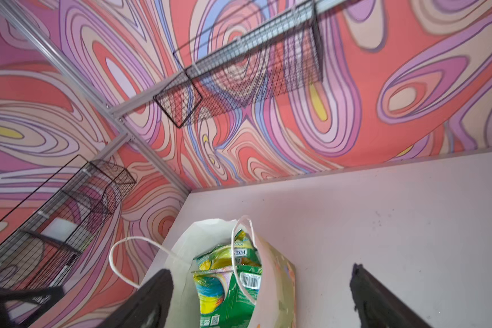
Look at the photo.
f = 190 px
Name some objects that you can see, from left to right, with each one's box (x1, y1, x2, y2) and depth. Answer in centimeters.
1. white object: [41, 218, 78, 242], 49.8 cm
2. black wire basket: [154, 1, 323, 128], 49.1 cm
3. green snack package: [194, 230, 261, 271], 36.4 cm

